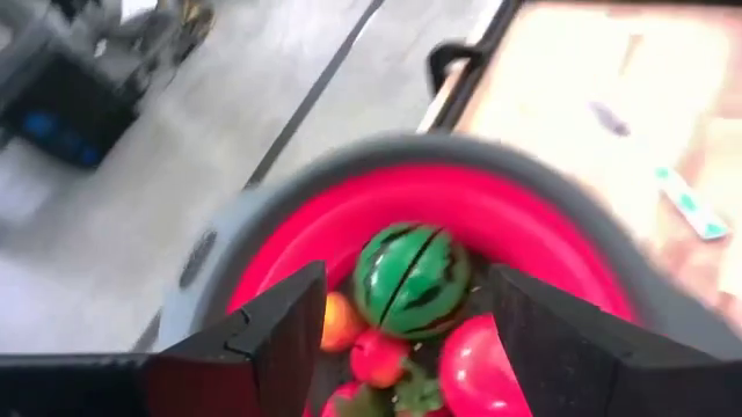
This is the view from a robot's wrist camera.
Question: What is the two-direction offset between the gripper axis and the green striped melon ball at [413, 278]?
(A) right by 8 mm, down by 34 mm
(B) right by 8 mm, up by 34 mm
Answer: (A)

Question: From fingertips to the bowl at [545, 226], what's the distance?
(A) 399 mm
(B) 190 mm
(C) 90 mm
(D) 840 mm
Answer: (C)

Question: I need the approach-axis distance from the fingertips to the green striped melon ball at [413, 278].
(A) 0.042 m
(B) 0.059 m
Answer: (B)

